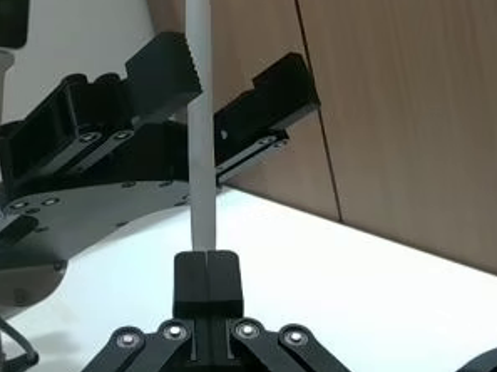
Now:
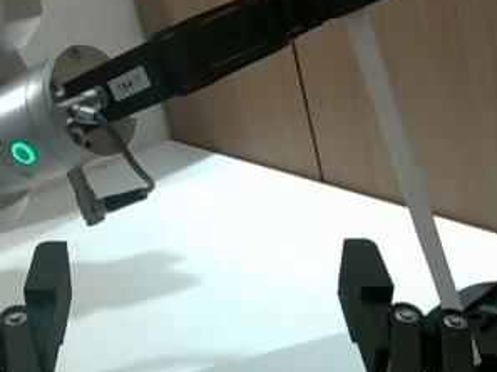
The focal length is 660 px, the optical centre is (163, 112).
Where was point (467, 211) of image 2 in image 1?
[487, 259]
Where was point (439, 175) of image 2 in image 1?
[459, 221]
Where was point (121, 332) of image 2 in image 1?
out of view
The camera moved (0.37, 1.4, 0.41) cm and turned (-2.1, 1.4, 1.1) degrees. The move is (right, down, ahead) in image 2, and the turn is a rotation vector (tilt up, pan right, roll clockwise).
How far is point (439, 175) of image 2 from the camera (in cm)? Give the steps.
In image 1: (459, 221)
Lens distortion: small
With the camera's turn undone = (459, 221) rotated by (2.1, -1.4, -1.1) degrees = (440, 190)
Shift in y = 190 − 175 = 15 px
Pixels from centre = 190 − 112 = 78 px
Depth = (focal length × move down − pixels from centre × move ahead) ÷ shift = (660 × 1.4 − 78 × 0.41) ÷ 15 = (924 − 31.98) ÷ 15 = 892.02 ÷ 15 = 59.5 cm
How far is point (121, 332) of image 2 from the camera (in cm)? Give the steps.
In image 1: out of view, so can't triangulate
Depth ≈ 54.7 cm
